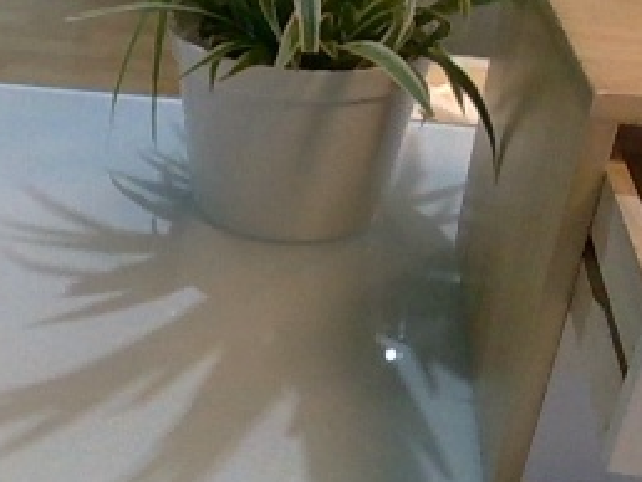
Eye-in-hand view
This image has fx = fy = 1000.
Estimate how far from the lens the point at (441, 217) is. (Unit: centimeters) About 74.5 cm.
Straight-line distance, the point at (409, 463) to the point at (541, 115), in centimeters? Estimated: 18.0 cm.
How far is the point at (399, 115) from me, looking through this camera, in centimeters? Looks like 65.9 cm.
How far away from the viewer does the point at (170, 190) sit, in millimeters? The camera is 745 mm from the point at (170, 190).
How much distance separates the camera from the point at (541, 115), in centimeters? Depth: 46.7 cm.
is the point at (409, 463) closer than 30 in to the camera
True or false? True
